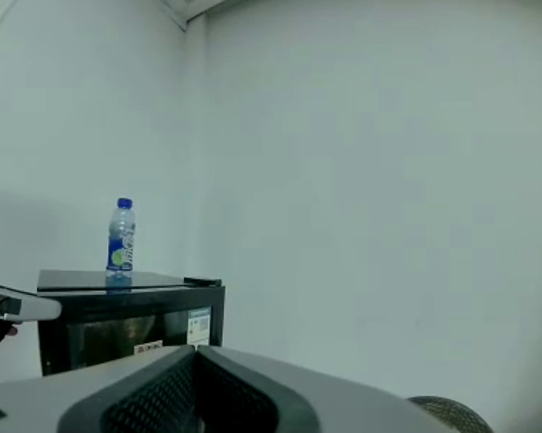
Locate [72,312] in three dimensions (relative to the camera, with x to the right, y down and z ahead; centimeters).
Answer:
(-26.3, 13.0, 19.1)

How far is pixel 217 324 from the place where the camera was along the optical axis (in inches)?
17.68

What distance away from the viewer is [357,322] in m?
0.704

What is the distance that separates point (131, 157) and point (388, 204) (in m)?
0.978

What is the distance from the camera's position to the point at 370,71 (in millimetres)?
833

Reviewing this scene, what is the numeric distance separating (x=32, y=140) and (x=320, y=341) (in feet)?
3.870

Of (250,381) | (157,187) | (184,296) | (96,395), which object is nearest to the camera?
(96,395)

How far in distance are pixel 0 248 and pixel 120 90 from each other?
2.533ft

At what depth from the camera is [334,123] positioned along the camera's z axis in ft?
2.794

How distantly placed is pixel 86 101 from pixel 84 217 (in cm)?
44.5

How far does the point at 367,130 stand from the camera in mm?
809

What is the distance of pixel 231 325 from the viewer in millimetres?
826

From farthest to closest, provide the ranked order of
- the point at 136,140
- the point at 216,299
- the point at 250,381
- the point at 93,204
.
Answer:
the point at 136,140 > the point at 93,204 > the point at 216,299 > the point at 250,381

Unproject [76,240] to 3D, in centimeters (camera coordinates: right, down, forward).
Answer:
(-61.6, 6.2, 50.4)

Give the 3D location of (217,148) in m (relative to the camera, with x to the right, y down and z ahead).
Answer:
(-0.239, -0.325, 0.989)

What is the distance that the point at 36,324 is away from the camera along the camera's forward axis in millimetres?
325

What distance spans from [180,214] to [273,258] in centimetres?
46.6

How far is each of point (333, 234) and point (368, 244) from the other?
12.5 centimetres

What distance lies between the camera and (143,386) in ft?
0.175

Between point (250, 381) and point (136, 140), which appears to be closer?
point (250, 381)

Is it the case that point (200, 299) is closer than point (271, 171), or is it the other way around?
point (200, 299)

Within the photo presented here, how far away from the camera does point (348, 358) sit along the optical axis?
0.684 m

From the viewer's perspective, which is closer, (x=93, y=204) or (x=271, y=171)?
(x=93, y=204)
